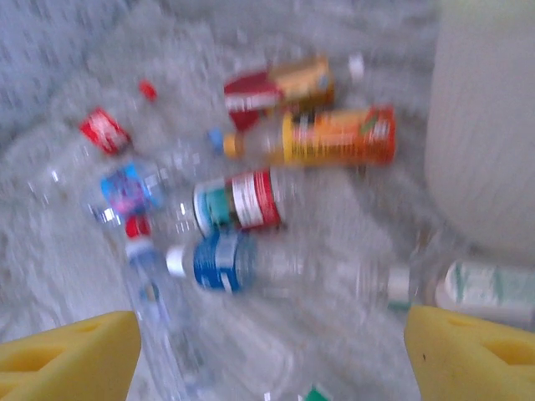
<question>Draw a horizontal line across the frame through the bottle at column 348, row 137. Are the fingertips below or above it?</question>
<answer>below</answer>
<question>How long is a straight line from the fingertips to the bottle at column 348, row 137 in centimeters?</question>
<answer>29.2 cm</answer>
